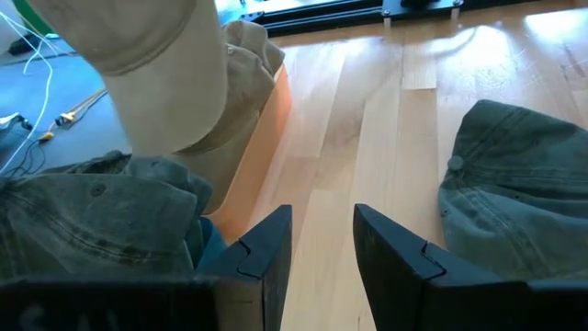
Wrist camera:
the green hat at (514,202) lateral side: right
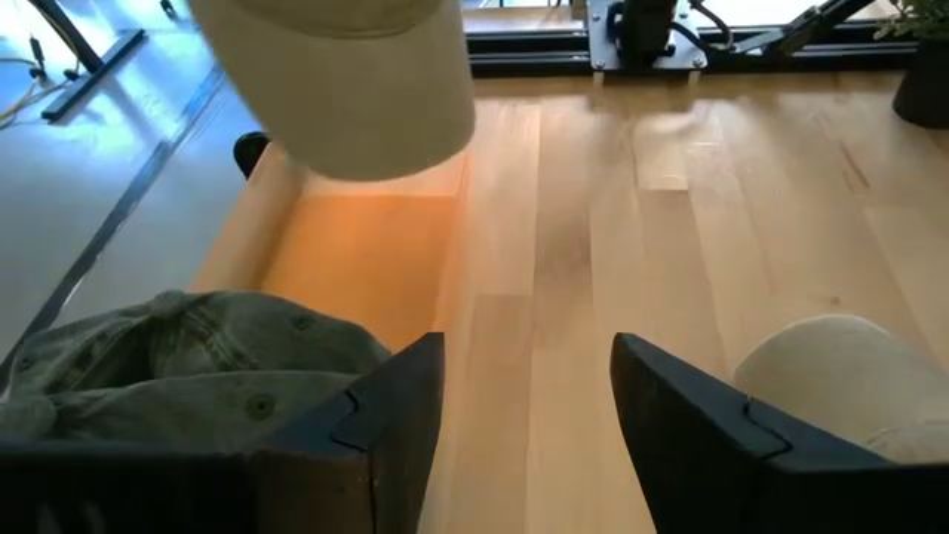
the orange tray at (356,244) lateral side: left
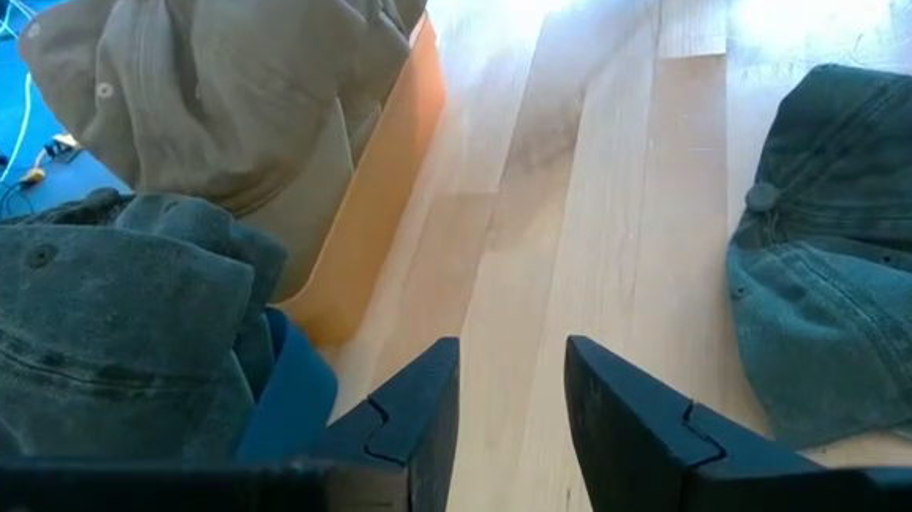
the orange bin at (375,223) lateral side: left
